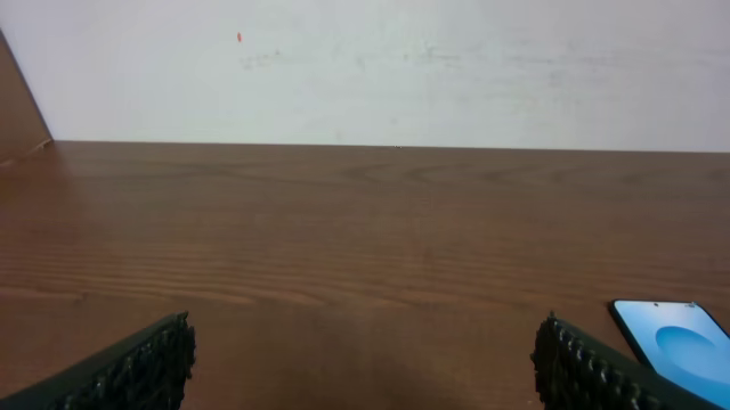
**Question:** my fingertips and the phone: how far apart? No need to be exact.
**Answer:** Looks like 315 millimeters.

